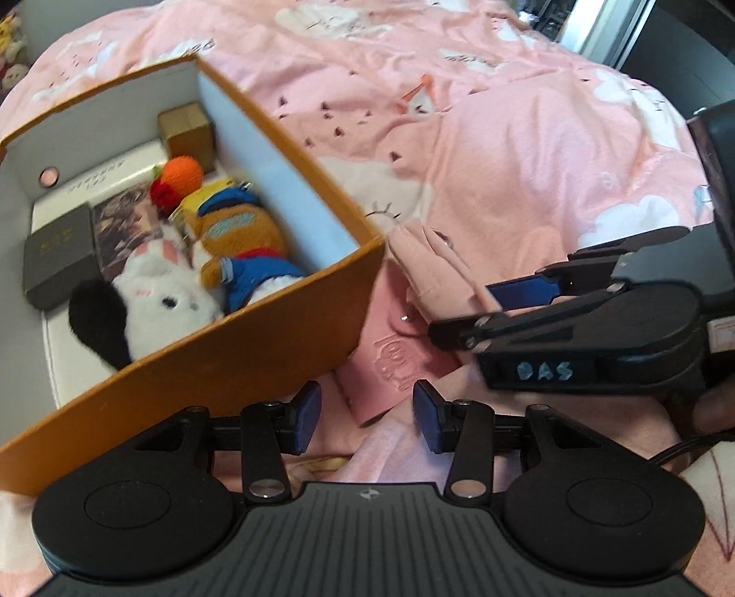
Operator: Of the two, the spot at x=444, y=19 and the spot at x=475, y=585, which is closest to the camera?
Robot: the spot at x=475, y=585
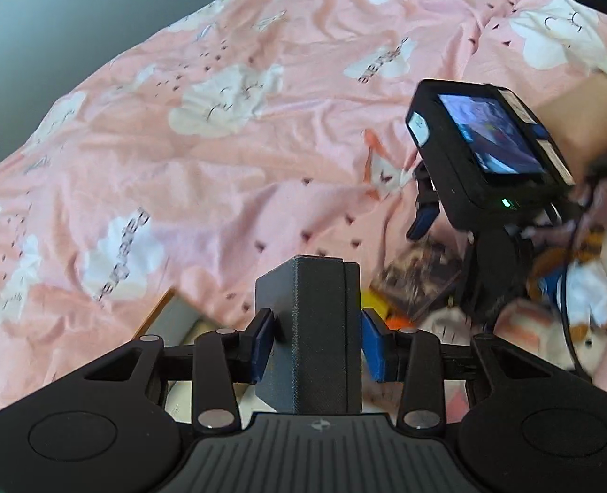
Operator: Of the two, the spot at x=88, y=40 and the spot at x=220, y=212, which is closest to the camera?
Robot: the spot at x=220, y=212
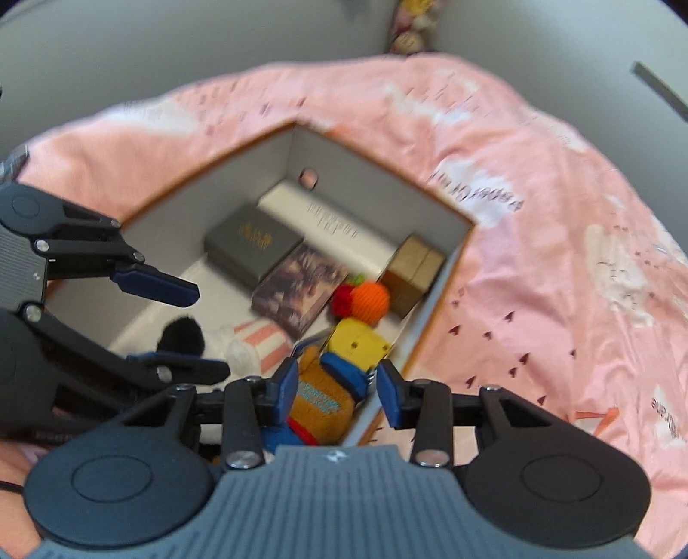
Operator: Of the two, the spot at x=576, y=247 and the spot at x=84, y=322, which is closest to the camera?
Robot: the spot at x=84, y=322
